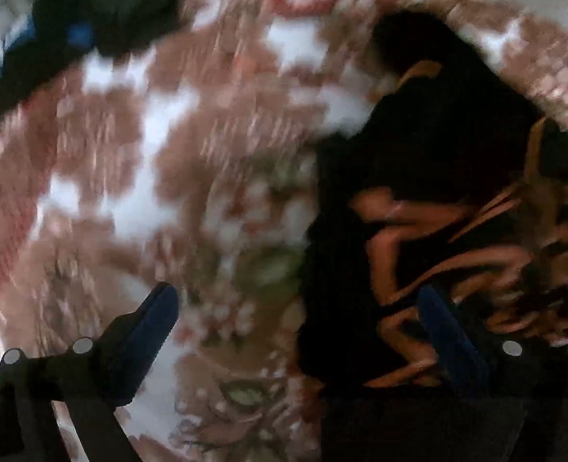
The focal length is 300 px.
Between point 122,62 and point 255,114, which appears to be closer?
point 255,114

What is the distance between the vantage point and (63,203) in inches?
10.45

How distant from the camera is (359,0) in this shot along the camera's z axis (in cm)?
40.6

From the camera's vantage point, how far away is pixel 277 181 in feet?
0.876

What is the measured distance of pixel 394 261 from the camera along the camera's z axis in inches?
6.49

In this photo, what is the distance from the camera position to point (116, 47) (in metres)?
0.364

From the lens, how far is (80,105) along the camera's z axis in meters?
0.346

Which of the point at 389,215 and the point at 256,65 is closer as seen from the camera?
the point at 389,215

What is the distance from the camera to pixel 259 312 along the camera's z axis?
0.212 meters

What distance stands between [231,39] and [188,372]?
43.1 cm

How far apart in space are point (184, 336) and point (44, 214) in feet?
0.741

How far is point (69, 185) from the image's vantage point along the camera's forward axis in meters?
0.276

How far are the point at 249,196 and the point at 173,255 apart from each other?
0.084 metres

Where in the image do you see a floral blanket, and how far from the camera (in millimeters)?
(138, 154), 295 millimeters

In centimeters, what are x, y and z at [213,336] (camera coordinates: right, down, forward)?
(-5.1, 7.7, 20.3)

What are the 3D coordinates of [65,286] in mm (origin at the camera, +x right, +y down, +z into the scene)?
(-205, 57, 222)

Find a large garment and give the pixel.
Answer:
(461,183)

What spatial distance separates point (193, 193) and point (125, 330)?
201 mm

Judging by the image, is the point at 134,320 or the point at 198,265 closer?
the point at 134,320
